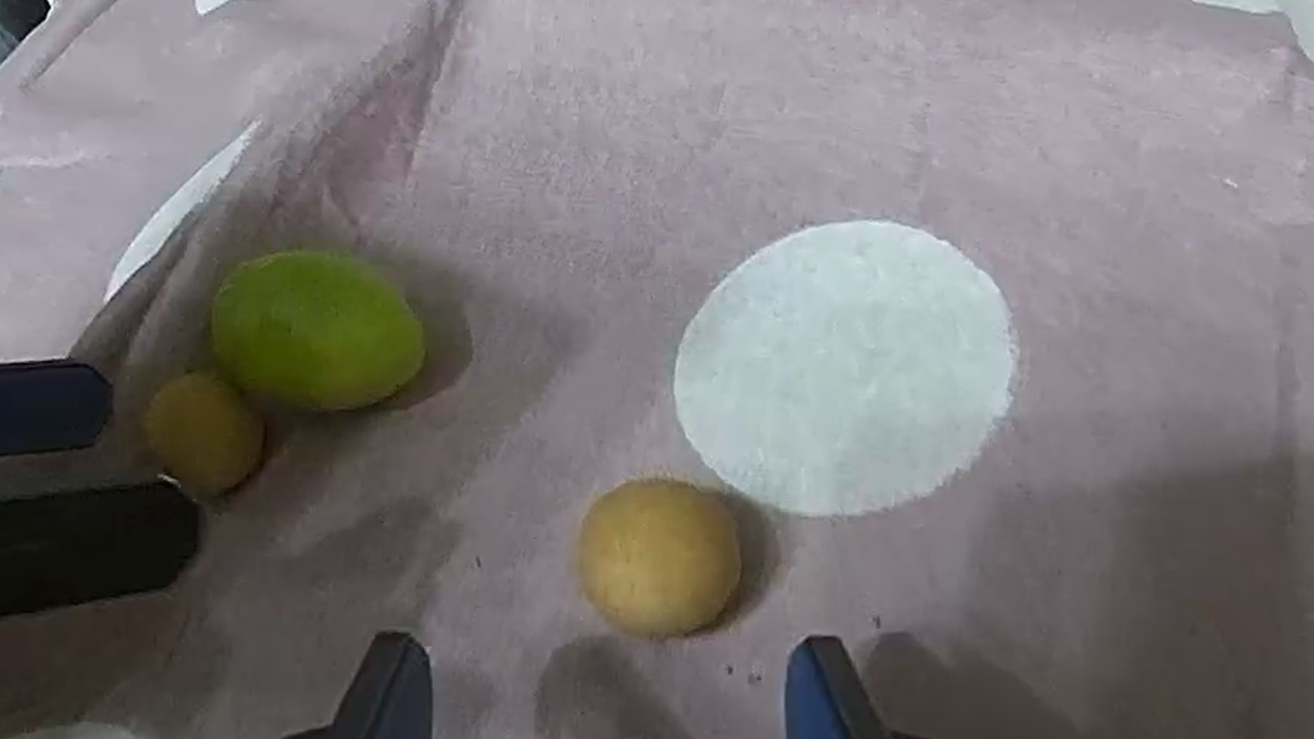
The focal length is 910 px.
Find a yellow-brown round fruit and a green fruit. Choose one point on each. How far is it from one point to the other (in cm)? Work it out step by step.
Yellow-brown round fruit: pixel (655, 541), depth: about 14.1 cm
Green fruit: pixel (303, 329), depth: about 17.6 cm
Offset in the image plane: about 8.0 cm
Depth offset = 17.6 - 14.1 = 3.5 cm
Straight-line distance = sqrt(offset in the image plane^2 + depth offset^2) = sqrt(8.0^2 + 3.5^2) = 8.7 cm
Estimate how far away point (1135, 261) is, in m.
0.163
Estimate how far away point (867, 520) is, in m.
0.155
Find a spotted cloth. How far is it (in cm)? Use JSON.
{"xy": [1071, 43], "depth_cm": 17.8}
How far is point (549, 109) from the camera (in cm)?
22.8
